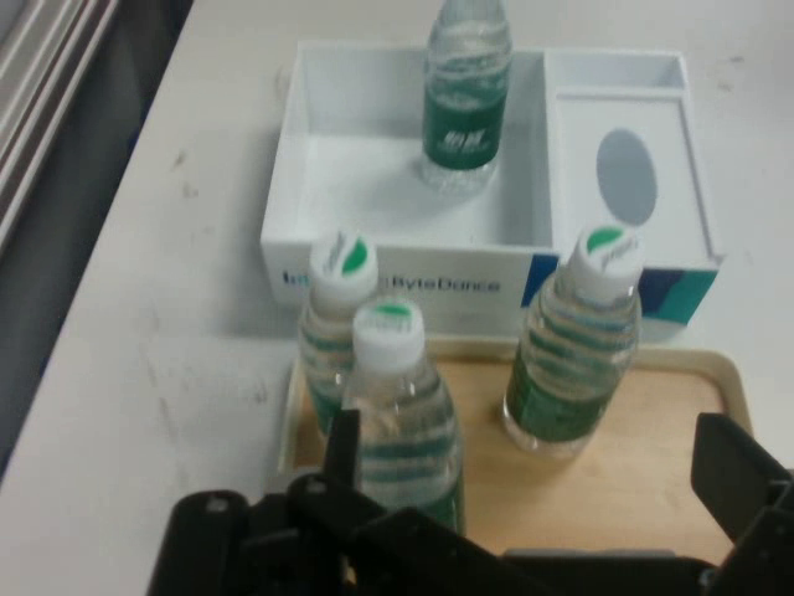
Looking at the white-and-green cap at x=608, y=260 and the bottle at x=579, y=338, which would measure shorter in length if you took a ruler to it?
white-and-green cap
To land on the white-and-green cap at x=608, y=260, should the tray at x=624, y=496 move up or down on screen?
up
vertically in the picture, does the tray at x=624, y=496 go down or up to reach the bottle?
up
